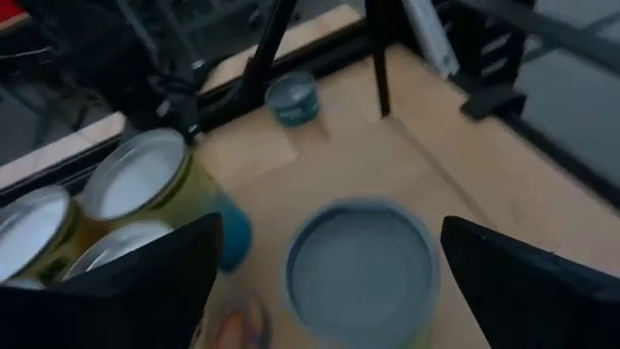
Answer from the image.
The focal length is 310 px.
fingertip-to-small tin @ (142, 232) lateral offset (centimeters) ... 9.2 to the left
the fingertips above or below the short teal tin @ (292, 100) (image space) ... below
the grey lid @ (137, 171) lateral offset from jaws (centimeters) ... 11.5 to the left
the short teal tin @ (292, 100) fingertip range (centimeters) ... 29.4
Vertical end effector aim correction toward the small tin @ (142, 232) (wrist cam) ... down
